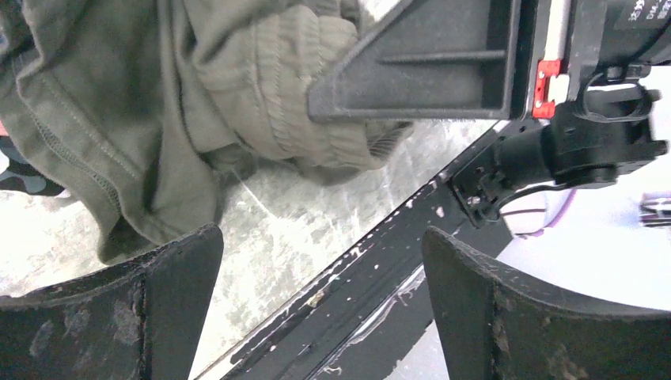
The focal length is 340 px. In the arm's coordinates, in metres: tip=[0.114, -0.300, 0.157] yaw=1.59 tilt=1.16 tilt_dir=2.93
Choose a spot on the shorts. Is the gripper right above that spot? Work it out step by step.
Shorts: pixel (119, 104)
Where the gripper would land: (241, 247)
Offset right in the picture ≈ -0.091 m
Offset up in the picture ≈ 0.078 m
Picture right, in the arm's axes = (cos(yaw), sin(yaw)) = (cos(1.59), sin(1.59)) = (-0.019, 1.000)
Picture up, in the arm's axes = (-sin(yaw), cos(yaw)) = (-1.000, -0.019)
Move = offset right · picture right + offset up · picture up = -0.091 · (-0.019, 1.000) + 0.078 · (-1.000, -0.019) = (-0.076, -0.092) m
Target = tip + move = (0.114, -0.300) + (-0.076, -0.092) = (0.038, -0.392) m
Length of the move = √((-0.076)² + (-0.092)²) = 0.119 m
Lined up (within 0.02 m)? 0.119 ≥ 0.02, so no
